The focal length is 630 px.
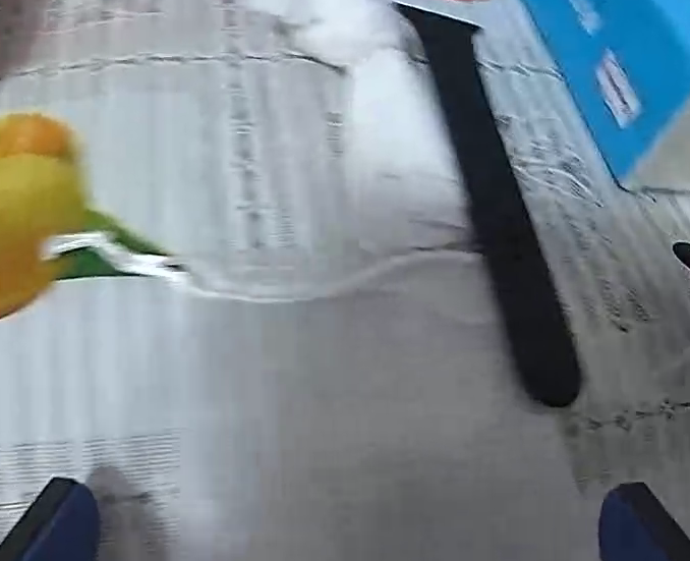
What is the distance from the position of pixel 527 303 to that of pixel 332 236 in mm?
51

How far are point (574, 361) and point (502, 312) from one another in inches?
0.85

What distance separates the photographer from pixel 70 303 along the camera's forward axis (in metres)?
0.129

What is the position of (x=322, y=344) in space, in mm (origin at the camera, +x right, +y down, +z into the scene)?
(-5, 14, 136)

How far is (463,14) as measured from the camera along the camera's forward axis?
0.206 meters

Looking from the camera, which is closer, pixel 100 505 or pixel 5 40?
pixel 100 505

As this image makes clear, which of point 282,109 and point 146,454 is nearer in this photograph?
point 146,454

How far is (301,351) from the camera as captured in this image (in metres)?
0.134

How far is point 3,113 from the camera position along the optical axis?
5.92 inches

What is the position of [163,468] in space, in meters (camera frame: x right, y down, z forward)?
(-0.036, 0.037, 0.117)

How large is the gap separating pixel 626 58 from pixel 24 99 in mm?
171

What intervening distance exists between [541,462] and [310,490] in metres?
0.053

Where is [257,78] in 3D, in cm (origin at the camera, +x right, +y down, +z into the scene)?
(-2.5, -5.7, 17.1)

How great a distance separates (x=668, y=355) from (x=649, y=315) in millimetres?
12

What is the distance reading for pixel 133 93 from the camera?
161 mm

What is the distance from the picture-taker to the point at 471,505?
0.125 m

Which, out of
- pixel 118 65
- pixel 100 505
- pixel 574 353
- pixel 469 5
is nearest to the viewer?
pixel 100 505

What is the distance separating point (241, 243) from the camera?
0.144m

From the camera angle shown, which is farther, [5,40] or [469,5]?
[469,5]

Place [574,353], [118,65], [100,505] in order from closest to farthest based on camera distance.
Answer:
1. [100,505]
2. [574,353]
3. [118,65]

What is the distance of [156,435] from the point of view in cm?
12.0

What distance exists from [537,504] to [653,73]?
116 millimetres

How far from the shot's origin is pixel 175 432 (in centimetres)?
12.1
